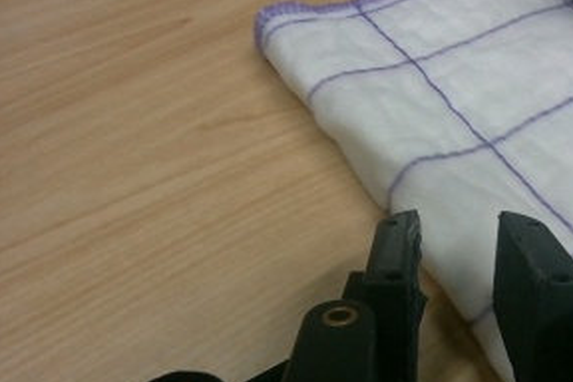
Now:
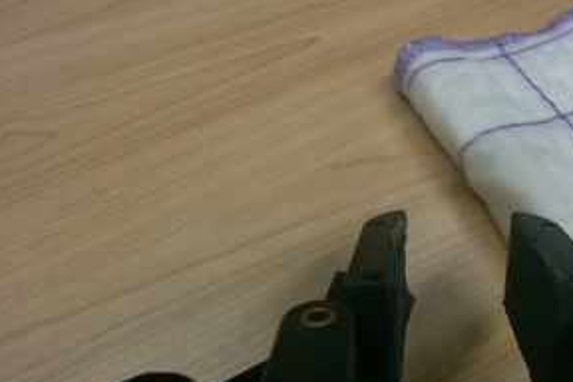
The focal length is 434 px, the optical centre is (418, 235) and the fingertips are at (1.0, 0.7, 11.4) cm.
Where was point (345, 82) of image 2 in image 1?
[216, 54]
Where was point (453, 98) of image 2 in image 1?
[300, 52]
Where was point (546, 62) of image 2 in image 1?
[401, 17]
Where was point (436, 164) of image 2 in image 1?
[299, 117]
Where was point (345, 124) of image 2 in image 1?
[214, 90]
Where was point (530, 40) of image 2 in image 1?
out of view
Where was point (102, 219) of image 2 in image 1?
out of view
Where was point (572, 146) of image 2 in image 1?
[416, 85]
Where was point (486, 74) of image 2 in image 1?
[337, 30]
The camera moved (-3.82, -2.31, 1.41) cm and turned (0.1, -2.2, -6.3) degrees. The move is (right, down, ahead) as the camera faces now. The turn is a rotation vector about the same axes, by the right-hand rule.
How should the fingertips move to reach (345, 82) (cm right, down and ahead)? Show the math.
In image 1: (216, 54)
Lens distortion: small
Corrected for the turn = (216, 54) rotated by (-0.1, 2.2, 6.3) degrees = (257, 38)
Parallax in x = 257 - 345 = -88 px
Pixels from centre = 257 - 418 = -161 px
Depth = (focal length × move right - pixels from centre × move ahead) / parallax = (434 × (-3.82) - (-161) × 1.41) / (-88) = (-1657.88 - (-227.01)) / (-88) = -1430.87 / (-88) = 16.3 cm
Right of the camera = (x - centre x) × depth / focal length = (345 - 418) × 16.3 / 434 = -2.7 cm
Down from the camera = (y - centre y) × depth / focal length = (82 - 235) × 16.3 / 434 = -5.7 cm
Offset = (right, down, depth) - fingertips = (-2.7, -5.7, 16.3) - (1.0, 0.7, 11.4) = (-3.7, -6.4, 4.9) cm
If I closed now, would that point be between the fingertips? no
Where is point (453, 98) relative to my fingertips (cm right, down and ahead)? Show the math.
In image 1: (300, 52)
Lens distortion: small
Corrected for the turn = (300, 52) rotated by (-0.1, 2.2, 6.3) degrees = (338, 44)
Parallax in x = 338 - 453 = -115 px
Pixels from centre = 338 - 418 = -80 px
Depth = (focal length × move right - pixels from centre × move ahead) / parallax = (434 × (-3.82) - (-80) × 1.41) / (-115) = (-1657.88 - (-112.8)) / (-115) = -1545.08 / (-115) = 13.4 cm
Right of the camera = (x - centre x) × depth / focal length = (453 - 418) × 13.4 / 434 = 1.1 cm
Down from the camera = (y - centre y) × depth / focal length = (98 - 235) × 13.4 / 434 = -4.2 cm
Offset = (right, down, depth) - fingertips = (1.1, -4.2, 13.4) - (1.0, 0.7, 11.4) = (0.1, -4.9, 2.0) cm
If I closed now, would that point be between the fingertips? no
